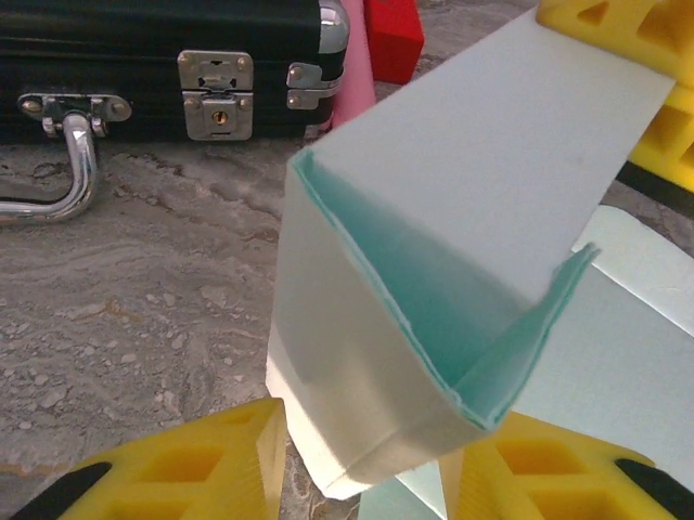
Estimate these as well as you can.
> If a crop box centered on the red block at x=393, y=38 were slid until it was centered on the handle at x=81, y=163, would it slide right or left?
left
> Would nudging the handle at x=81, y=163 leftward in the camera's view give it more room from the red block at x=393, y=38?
yes
